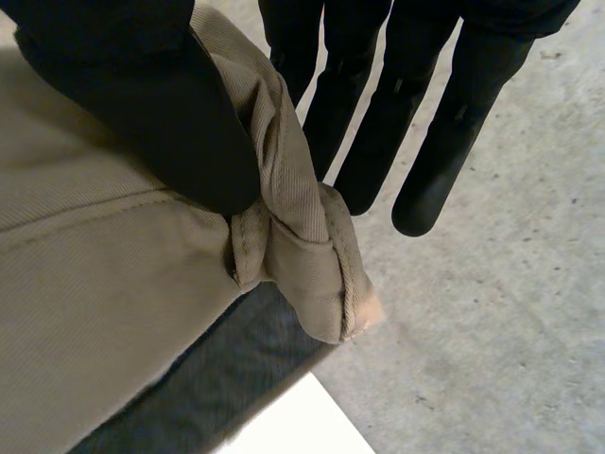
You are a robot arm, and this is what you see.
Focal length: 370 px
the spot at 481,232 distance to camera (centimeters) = 53
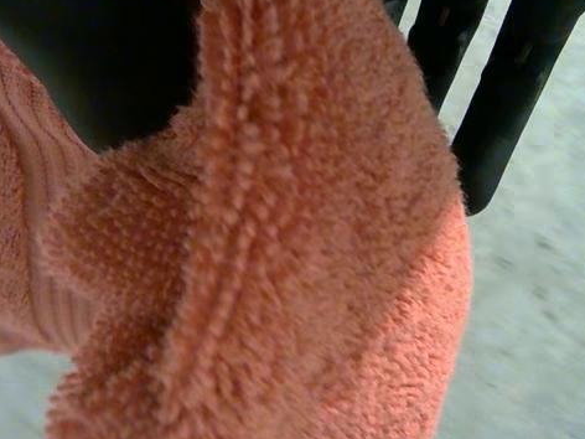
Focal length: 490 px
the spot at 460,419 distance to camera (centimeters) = 48
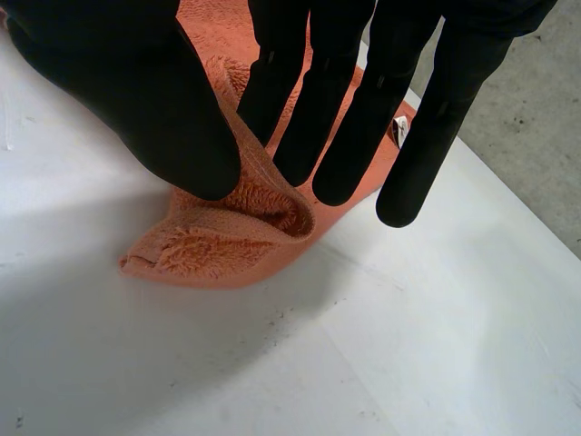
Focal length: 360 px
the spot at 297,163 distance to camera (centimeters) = 14
